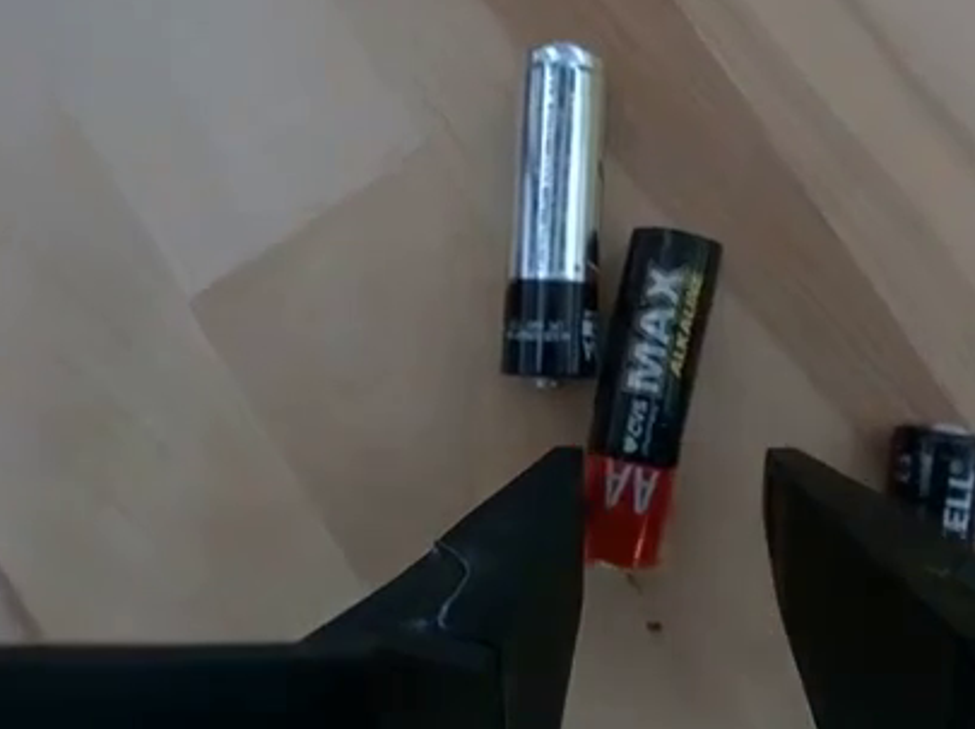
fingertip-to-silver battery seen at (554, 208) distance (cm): 4.3
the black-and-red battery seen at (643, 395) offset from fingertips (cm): 0.4 to the left / 0.8 up / 0.9 forward
